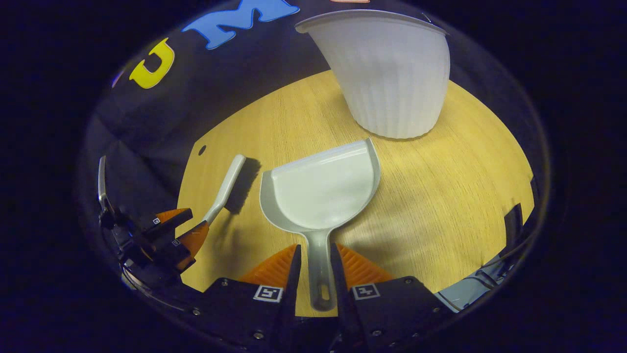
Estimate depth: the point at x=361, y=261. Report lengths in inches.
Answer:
Roughly 4.1 inches
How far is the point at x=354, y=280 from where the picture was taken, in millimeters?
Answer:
Roughly 80 millimeters
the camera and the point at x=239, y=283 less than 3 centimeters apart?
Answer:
No
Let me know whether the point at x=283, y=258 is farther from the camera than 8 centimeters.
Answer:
Yes
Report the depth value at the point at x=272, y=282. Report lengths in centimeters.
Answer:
Roughly 7.8 centimeters
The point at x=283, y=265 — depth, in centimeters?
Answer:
Roughly 10.3 centimeters
